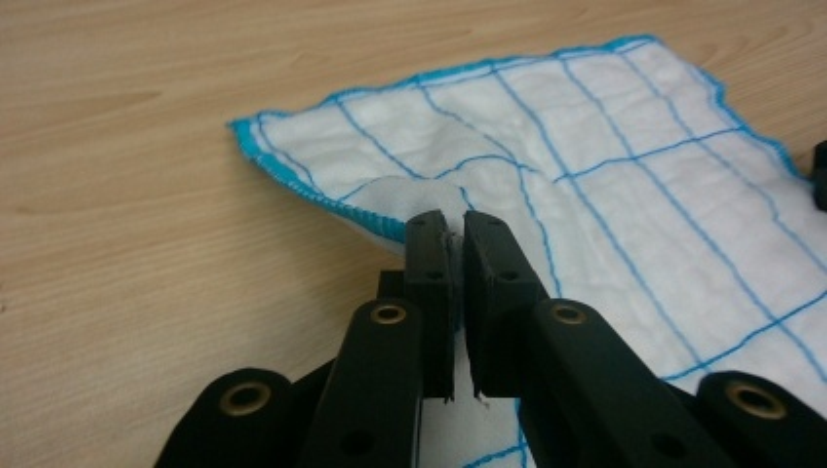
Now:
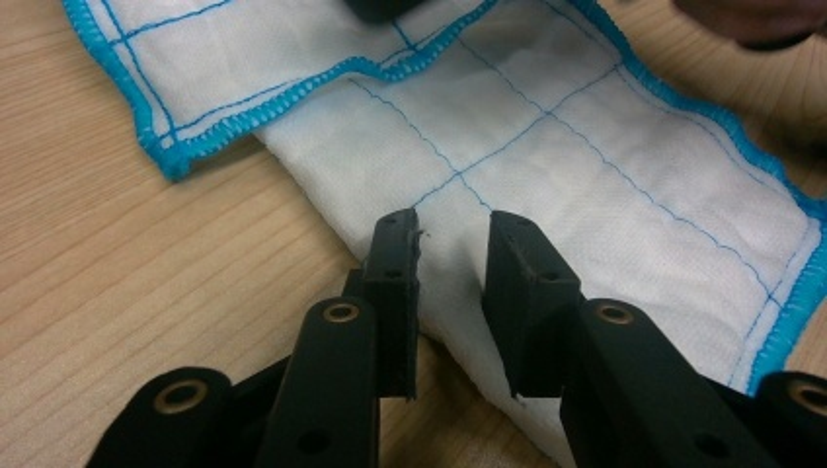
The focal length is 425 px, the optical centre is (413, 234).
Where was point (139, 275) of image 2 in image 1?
hidden
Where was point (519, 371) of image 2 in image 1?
on the gripper
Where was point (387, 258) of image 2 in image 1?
on the gripper
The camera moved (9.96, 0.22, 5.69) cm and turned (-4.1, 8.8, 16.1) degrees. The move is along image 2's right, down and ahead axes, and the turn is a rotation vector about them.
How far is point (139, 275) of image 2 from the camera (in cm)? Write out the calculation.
In image 1: hidden, so can't triangulate
Depth by eye: about 10.7 cm
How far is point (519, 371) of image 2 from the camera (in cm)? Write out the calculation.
In image 1: it moves with the camera, so can't triangulate
Depth by eye: about 7.5 cm
